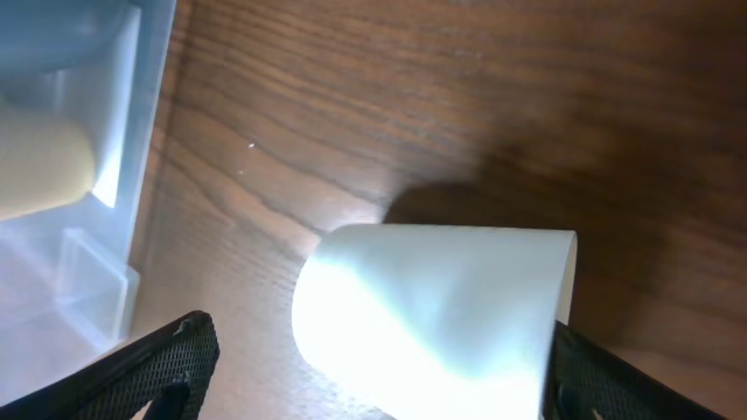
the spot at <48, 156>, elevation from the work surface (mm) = 35
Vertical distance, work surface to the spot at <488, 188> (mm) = 0
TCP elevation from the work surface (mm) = 78
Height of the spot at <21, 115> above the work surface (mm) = 44
